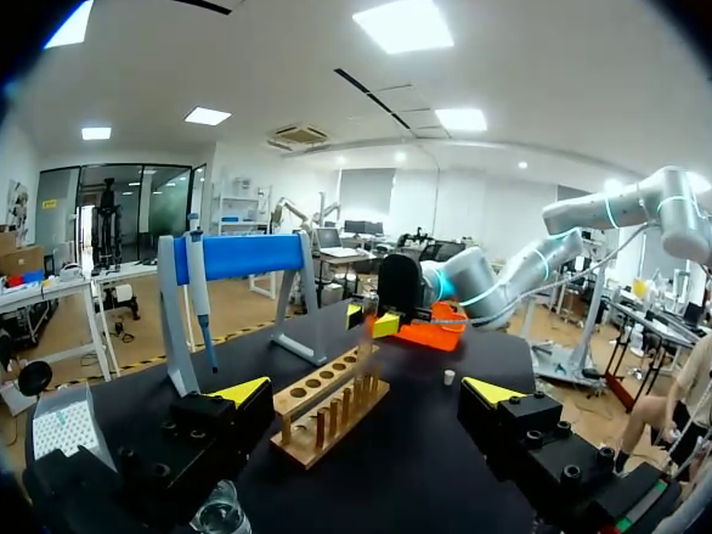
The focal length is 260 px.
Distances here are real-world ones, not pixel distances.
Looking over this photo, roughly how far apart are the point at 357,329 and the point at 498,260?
3.712 m

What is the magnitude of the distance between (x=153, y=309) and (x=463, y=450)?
339.4 cm

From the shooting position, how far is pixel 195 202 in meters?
4.856

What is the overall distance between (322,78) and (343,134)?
185.6cm

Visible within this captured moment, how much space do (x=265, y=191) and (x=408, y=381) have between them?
5330 millimetres

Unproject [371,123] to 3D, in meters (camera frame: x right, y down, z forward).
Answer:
(0.206, -2.151, 3.428)

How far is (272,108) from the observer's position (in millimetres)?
2916

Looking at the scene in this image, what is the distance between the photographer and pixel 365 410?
1.217 feet

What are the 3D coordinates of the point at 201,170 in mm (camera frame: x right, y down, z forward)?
(-3356, -2146, 4601)

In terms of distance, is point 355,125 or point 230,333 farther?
point 355,125

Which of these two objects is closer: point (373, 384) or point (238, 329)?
point (373, 384)

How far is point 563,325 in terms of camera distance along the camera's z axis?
10.030 ft

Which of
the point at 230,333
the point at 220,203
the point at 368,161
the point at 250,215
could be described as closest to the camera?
the point at 230,333

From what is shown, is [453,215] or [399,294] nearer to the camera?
[399,294]

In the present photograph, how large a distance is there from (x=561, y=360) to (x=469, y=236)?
3544mm

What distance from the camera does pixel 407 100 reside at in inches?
100.56

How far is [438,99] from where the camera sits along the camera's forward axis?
238.1 centimetres

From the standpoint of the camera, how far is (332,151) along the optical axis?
15.230ft

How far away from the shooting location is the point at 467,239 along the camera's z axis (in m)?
4.229

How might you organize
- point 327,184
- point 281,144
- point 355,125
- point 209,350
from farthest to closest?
1. point 327,184
2. point 281,144
3. point 355,125
4. point 209,350

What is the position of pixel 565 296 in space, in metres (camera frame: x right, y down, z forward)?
(3.756, 0.439, 3.491)

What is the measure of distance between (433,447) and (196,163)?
616.4cm

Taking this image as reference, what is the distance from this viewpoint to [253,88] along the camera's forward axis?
89.91 inches
